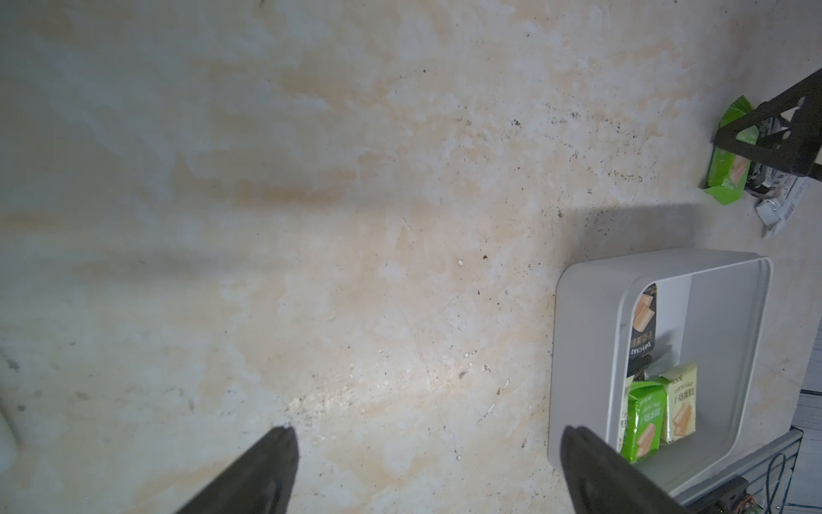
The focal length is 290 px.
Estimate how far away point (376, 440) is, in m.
0.193
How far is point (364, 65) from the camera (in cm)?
15.2
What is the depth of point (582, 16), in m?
0.197
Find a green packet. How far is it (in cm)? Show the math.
Position in the image: (646, 397)
Edge pixels: (639, 459), (649, 382)
Size in pixels = √((649 - 639)² + (459 - 382)²) = 78 px
Physical size ≈ 6.4 cm
Depth = focal length × physical size / size in pixels = 290 × 6.4 / 78 = 23.8 cm
